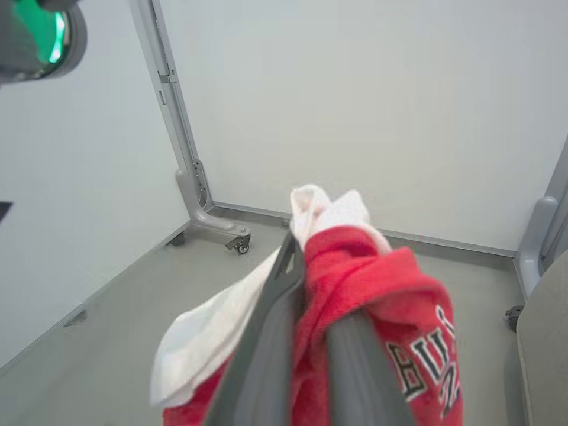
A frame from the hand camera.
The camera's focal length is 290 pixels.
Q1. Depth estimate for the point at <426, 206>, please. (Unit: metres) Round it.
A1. 0.70

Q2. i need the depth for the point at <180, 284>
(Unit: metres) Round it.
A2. 0.80

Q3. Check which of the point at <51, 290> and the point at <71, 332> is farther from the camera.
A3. point at <71, 332>

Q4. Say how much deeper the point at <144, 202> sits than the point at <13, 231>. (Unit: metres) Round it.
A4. 0.23

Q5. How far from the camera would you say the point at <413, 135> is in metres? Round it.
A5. 0.63

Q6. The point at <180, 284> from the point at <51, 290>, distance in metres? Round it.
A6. 0.28

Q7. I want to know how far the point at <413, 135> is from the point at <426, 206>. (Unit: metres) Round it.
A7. 0.18

